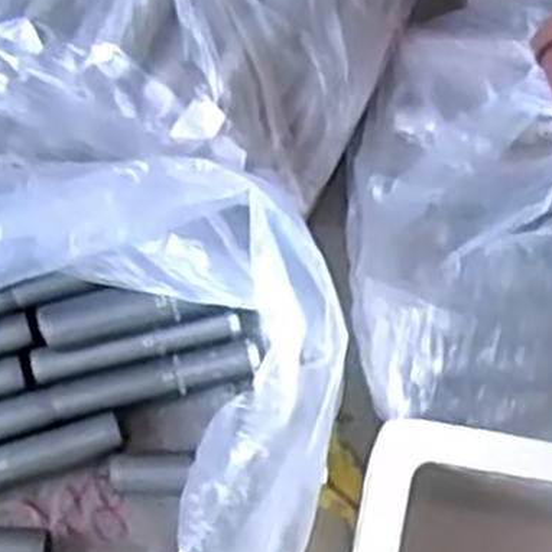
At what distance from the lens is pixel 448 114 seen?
0.74m

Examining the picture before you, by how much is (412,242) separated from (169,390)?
0.18 m

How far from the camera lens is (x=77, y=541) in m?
0.70

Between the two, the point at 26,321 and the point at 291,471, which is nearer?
the point at 291,471

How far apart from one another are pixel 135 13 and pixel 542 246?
0.27m

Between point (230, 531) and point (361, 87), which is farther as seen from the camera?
point (361, 87)

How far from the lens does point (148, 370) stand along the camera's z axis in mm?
717

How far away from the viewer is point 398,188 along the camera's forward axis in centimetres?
71.1

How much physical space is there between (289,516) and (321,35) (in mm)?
297

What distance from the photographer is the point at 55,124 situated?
30.08 inches

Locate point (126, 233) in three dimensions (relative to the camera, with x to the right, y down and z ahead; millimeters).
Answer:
(-85, -24, 666)

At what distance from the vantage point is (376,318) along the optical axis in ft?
2.21

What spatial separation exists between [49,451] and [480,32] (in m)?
0.40

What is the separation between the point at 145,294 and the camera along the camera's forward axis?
0.72 m

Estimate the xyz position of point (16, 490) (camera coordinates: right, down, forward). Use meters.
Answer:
(-0.156, 0.130, 0.701)

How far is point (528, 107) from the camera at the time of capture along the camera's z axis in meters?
0.74

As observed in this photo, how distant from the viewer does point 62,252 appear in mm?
664

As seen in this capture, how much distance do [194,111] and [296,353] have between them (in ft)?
0.51

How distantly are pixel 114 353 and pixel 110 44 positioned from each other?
18.7 centimetres

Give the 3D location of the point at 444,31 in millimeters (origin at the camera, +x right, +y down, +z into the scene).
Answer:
(114, -166, 778)

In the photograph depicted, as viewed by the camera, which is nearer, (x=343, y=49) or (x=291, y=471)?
(x=291, y=471)
